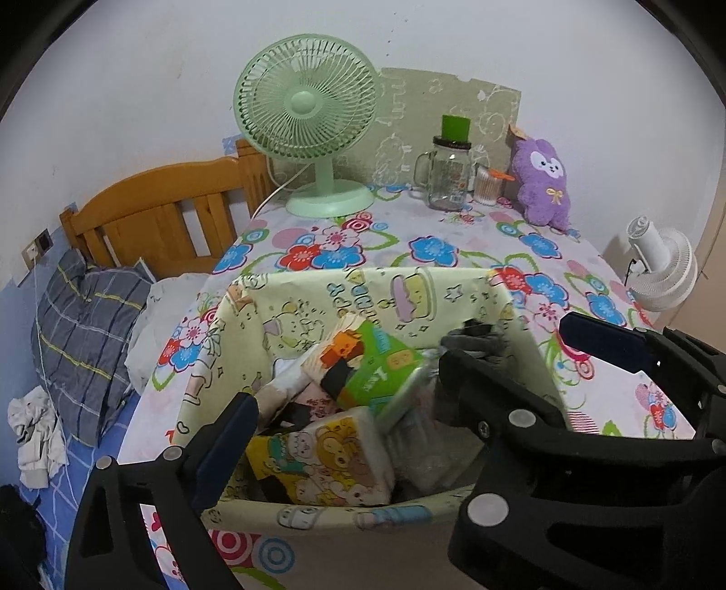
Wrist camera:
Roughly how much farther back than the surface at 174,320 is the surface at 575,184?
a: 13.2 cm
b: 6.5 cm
a

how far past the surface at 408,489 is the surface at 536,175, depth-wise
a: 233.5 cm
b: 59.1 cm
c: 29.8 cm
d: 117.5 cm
c

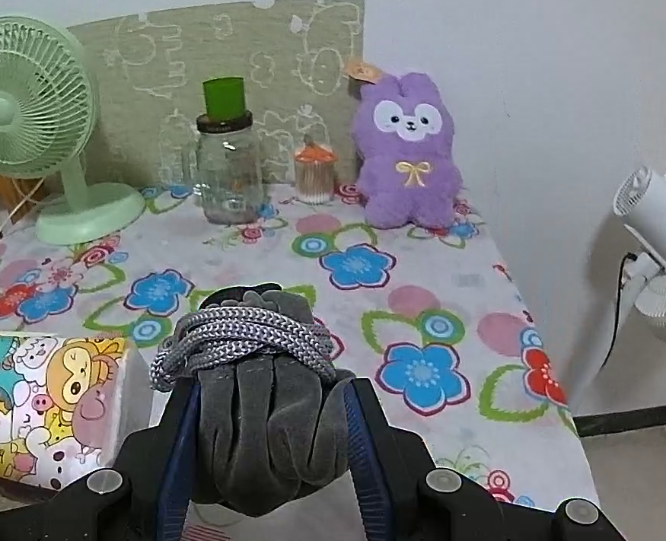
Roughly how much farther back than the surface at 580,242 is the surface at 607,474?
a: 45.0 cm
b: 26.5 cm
b

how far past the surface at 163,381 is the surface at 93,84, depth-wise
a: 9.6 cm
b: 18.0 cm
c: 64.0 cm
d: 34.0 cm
d

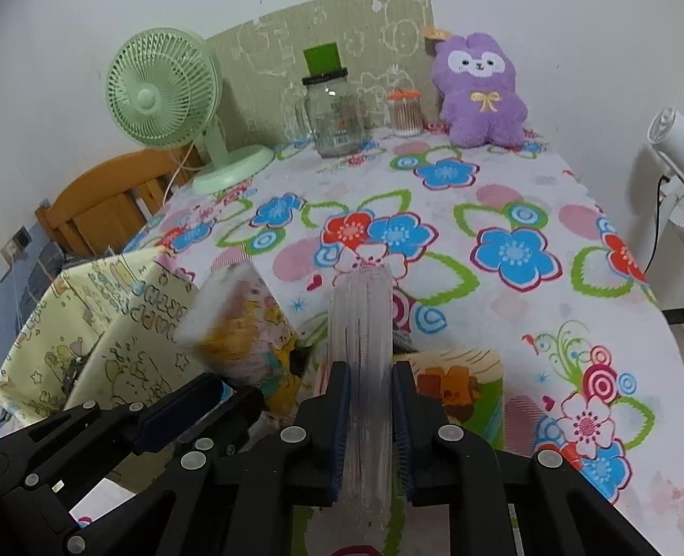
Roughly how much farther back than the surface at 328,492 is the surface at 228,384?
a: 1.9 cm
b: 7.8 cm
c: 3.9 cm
b

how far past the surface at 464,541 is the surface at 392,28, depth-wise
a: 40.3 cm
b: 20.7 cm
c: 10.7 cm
a

